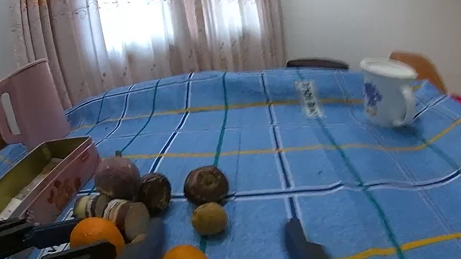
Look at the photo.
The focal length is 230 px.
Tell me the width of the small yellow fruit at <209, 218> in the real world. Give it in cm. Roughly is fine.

About 3 centimetres

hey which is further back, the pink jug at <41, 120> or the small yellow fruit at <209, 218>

The pink jug

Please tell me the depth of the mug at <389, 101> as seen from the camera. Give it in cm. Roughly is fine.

About 27 centimetres

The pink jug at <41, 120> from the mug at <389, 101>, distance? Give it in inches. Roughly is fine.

About 28 inches

